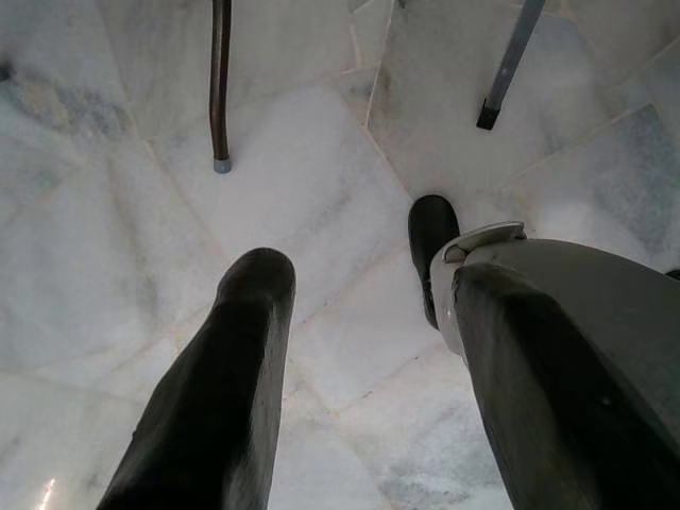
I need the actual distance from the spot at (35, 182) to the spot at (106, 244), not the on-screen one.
6.1 inches
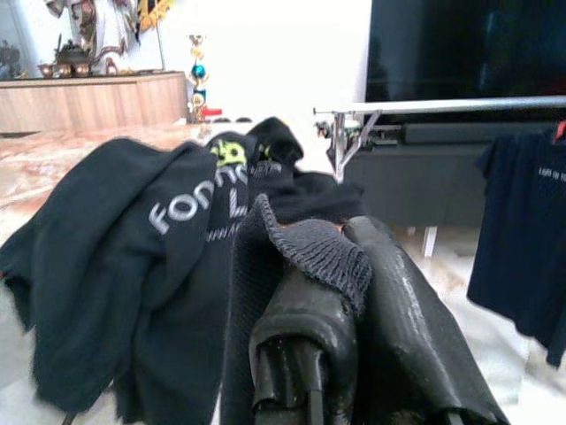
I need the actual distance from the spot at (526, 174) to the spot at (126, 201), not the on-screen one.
40.9 inches
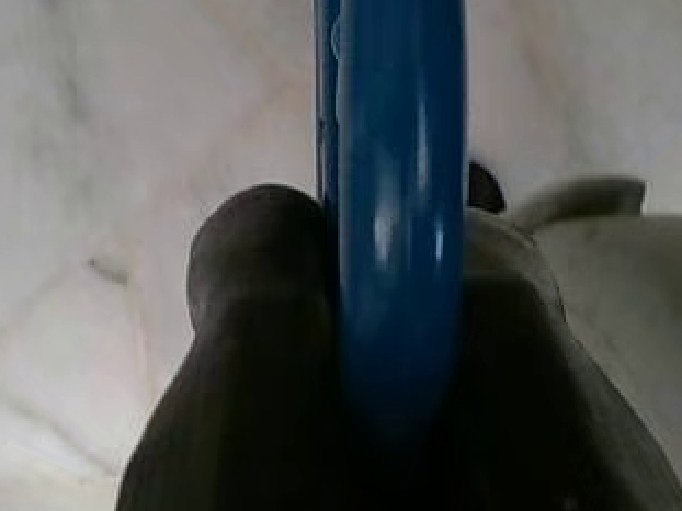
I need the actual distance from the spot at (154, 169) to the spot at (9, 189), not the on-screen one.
4.4 inches
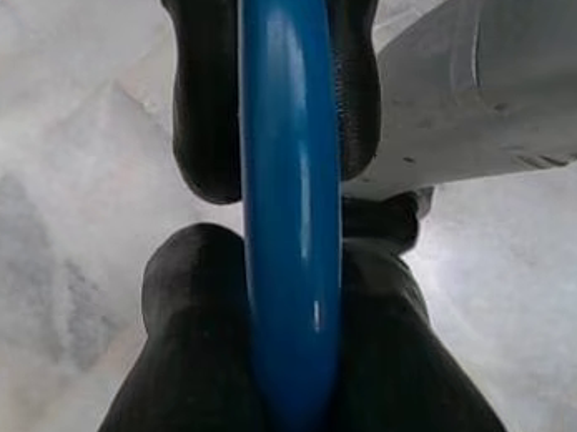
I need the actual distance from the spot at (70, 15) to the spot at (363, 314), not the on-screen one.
35.5 inches
